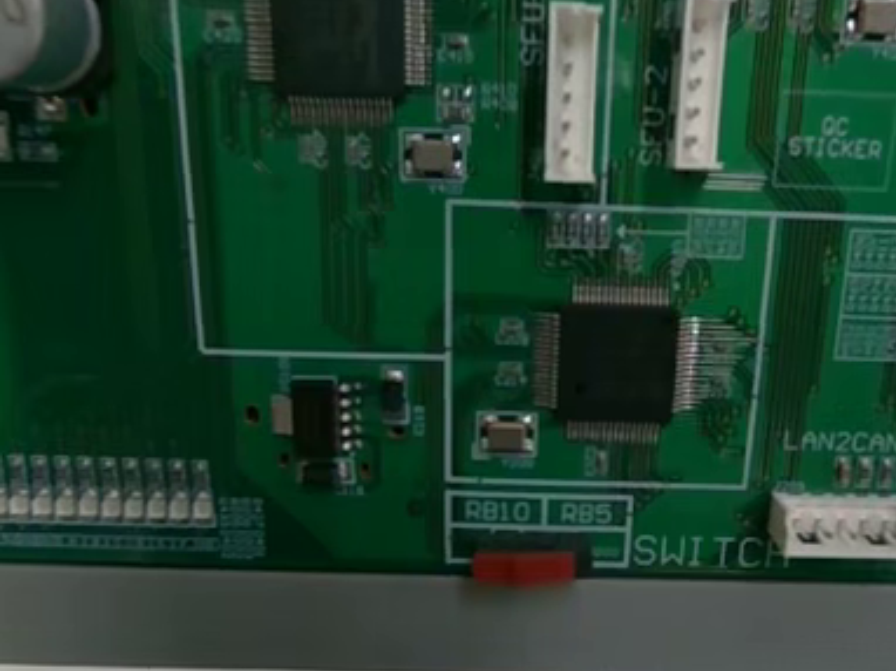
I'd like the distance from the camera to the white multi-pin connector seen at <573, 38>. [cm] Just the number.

6.8

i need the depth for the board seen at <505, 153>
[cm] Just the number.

7.2

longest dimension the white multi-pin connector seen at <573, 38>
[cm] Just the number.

1.3

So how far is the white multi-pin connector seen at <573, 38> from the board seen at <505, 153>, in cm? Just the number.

1.0

